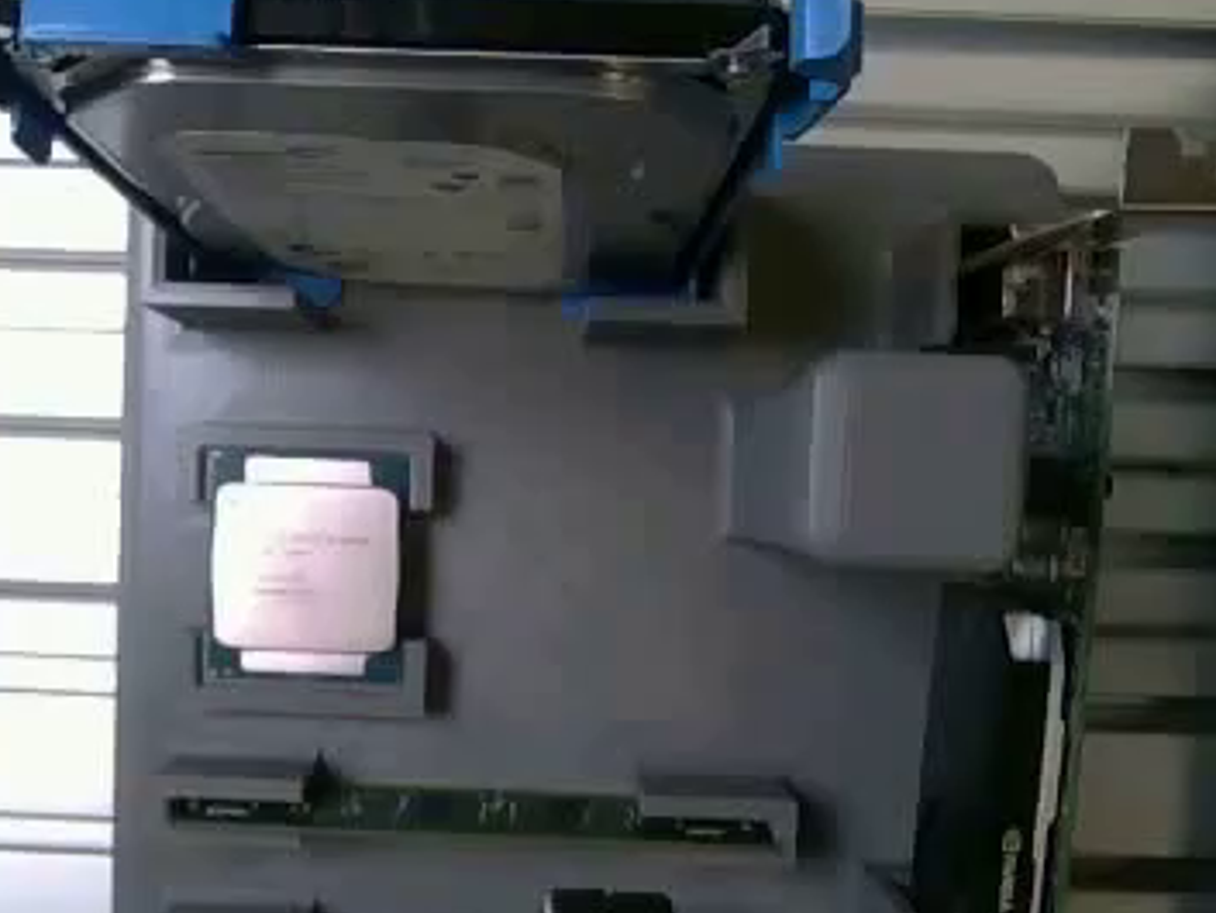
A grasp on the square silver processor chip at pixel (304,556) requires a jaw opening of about 0.043 m.
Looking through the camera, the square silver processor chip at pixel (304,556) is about 0.308 m away.
